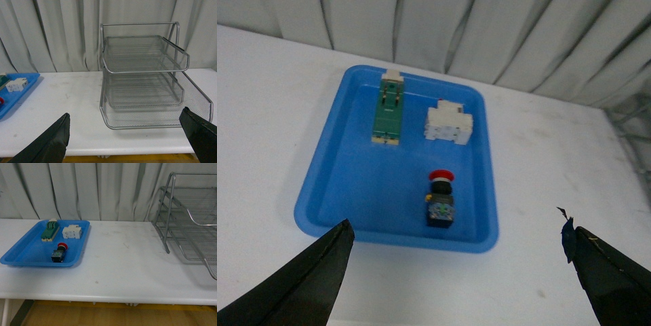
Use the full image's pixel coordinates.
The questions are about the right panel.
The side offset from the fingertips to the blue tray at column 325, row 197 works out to 15.6 centimeters to the left.
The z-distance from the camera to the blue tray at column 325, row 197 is 36.8 centimeters.
